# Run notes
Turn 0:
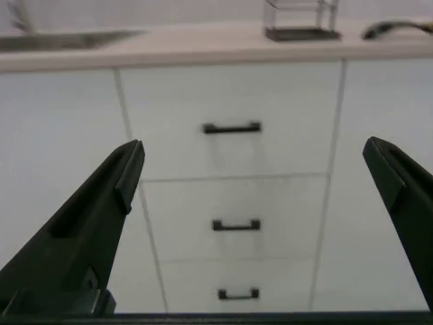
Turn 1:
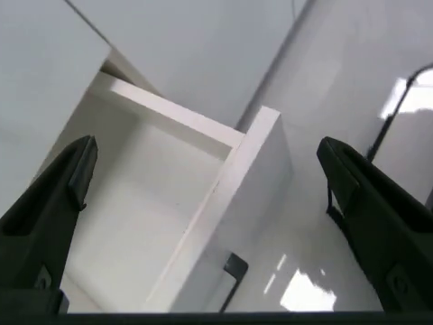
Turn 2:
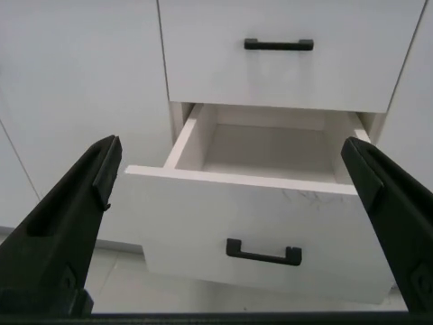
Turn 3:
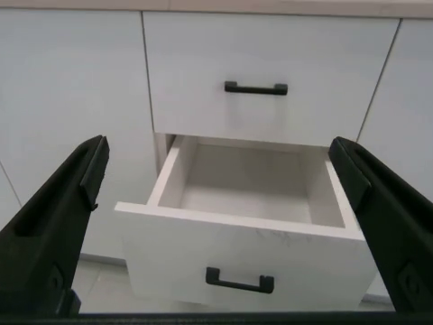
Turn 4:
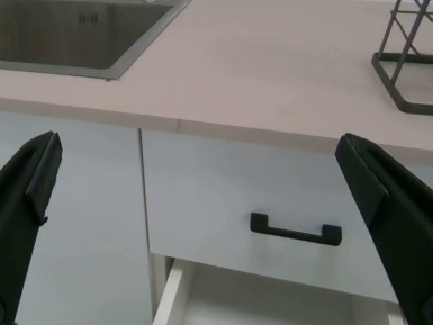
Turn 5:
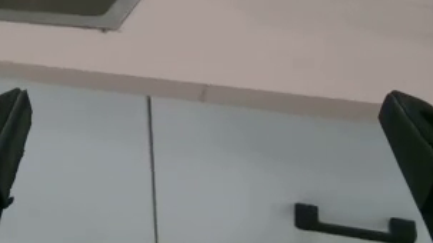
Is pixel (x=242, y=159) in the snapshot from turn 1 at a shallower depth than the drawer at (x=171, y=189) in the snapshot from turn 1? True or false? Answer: True.
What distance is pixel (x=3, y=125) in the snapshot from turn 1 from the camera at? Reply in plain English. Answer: The distance between the camera and pixel (x=3, y=125) in the snapshot from turn 1 comes out to 26.7 centimeters.
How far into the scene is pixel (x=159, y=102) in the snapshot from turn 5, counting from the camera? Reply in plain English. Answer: By my estimate, pixel (x=159, y=102) in the snapshot from turn 5 is 38.9 centimeters from the camera.
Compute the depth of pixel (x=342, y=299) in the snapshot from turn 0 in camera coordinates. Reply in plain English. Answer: Pixel (x=342, y=299) in the snapshot from turn 0 appears at a camera distance of 71.5 centimeters.
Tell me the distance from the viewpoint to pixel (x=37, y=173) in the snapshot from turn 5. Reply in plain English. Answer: The z-distance from the camera to pixel (x=37, y=173) in the snapshot from turn 5 is 46.6 centimeters.
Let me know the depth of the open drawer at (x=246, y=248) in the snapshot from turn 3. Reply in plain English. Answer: In camera coordinates, the open drawer at (x=246, y=248) in the snapshot from turn 3 has a depth of 41.2 centimeters.
